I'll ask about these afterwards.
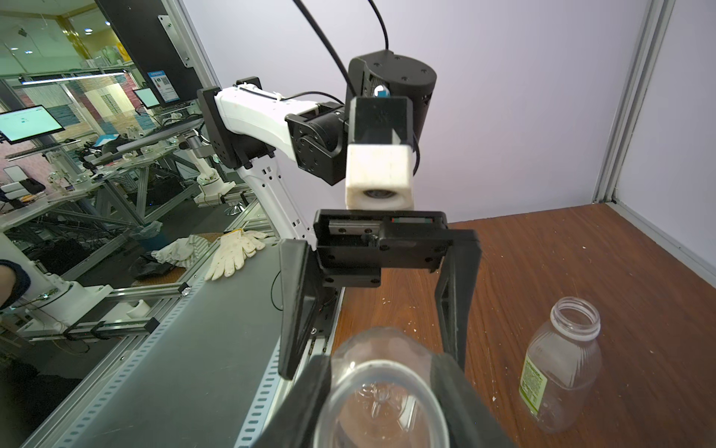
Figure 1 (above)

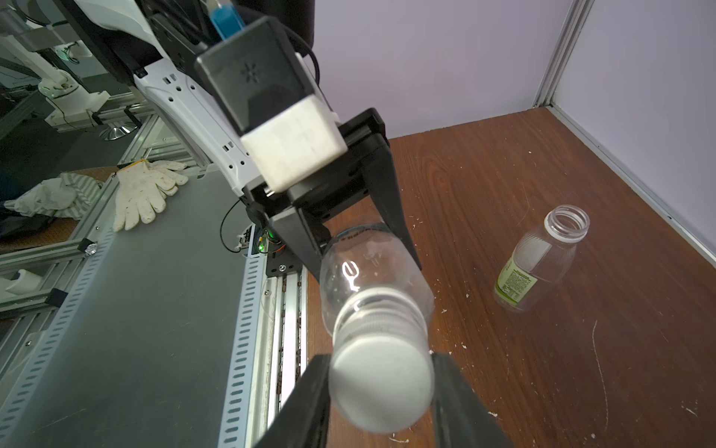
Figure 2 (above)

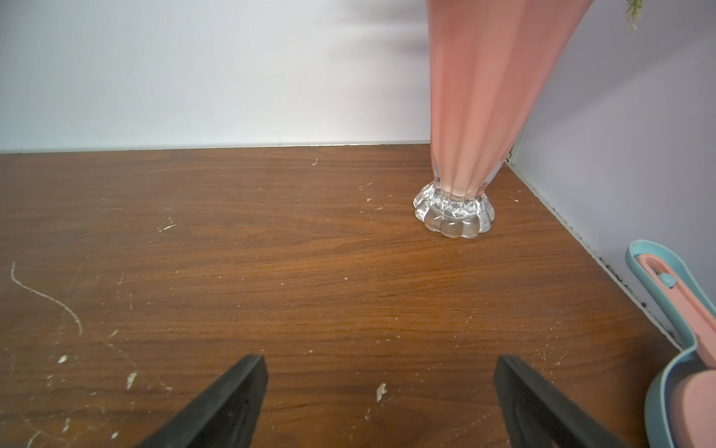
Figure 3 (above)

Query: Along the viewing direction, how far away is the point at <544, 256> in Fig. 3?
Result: About 26.3 cm from the camera.
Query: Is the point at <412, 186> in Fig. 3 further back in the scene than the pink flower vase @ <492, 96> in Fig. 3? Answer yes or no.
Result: Yes
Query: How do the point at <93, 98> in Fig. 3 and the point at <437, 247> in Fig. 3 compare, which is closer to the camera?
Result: The nearer one is the point at <437, 247> in Fig. 3.
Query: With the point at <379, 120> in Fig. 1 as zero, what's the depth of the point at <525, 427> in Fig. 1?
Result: Roughly 23.2 cm farther from the camera.
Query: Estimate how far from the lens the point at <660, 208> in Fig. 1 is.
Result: I'd estimate 54.1 cm.
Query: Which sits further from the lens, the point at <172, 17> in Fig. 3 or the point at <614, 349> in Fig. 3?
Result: The point at <172, 17> in Fig. 3, I'd say.
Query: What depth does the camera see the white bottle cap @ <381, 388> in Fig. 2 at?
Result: Roughly 9.2 cm.
